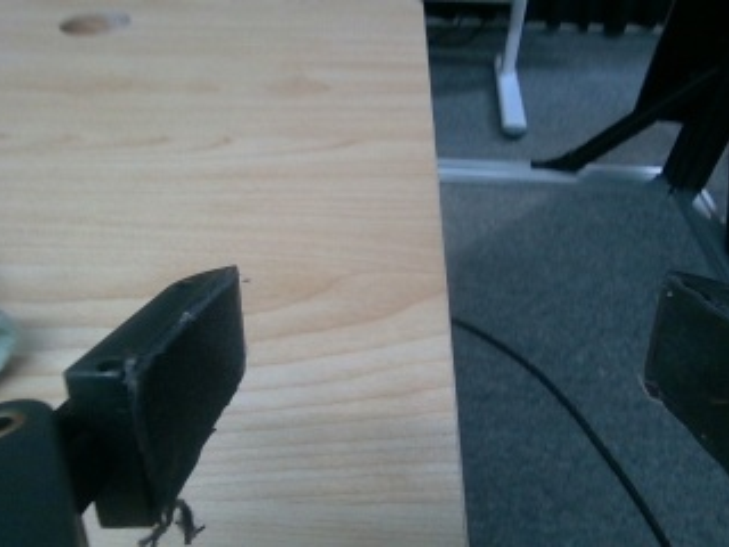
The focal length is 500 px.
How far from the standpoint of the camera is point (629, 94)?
1.487 metres

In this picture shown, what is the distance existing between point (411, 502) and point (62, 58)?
0.369 metres

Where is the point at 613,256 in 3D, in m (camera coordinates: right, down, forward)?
(0.542, -0.037, 1.042)

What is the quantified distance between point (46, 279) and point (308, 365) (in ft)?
0.363

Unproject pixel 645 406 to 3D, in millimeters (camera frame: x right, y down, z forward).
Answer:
(469, 223, 793)

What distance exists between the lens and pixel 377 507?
13.2cm

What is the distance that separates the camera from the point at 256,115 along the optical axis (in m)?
0.286

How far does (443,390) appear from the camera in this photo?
0.157 metres

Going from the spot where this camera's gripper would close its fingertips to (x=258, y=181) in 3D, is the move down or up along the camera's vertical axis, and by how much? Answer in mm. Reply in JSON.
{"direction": "up", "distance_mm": 50}

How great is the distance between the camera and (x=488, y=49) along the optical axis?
68.63 inches

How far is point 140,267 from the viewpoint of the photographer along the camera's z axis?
198 millimetres

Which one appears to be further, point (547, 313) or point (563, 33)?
point (563, 33)

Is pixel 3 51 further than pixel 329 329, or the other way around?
pixel 3 51

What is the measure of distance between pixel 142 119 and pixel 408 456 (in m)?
0.240

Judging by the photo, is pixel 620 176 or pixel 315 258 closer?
pixel 315 258

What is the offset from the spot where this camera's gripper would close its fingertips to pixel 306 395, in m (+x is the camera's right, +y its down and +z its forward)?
(-0.034, 0.032, 0.045)

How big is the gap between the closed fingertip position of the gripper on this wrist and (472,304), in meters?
0.872

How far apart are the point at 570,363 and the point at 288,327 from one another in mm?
800

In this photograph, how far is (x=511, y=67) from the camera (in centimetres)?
150.8

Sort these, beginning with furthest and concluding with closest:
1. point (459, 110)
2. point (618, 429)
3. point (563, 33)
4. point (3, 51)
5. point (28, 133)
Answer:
point (563, 33), point (459, 110), point (618, 429), point (3, 51), point (28, 133)

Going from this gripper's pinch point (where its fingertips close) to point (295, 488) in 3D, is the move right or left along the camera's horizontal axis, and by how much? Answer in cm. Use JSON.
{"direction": "left", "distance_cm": 3.5}

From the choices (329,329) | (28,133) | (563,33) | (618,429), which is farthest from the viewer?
(563,33)

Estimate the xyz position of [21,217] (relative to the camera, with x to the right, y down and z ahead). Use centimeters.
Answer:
(-14.8, -2.4, 22.2)

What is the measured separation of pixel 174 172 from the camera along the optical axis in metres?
0.246

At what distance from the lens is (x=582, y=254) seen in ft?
3.441

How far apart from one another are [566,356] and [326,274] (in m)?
0.786

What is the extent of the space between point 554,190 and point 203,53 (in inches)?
41.13
